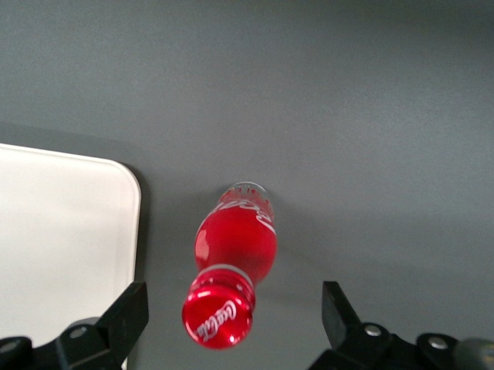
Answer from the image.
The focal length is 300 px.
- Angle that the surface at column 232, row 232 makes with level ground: 63°
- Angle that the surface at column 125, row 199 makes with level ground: 1°
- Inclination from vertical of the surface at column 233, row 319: 84°
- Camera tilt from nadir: 9°
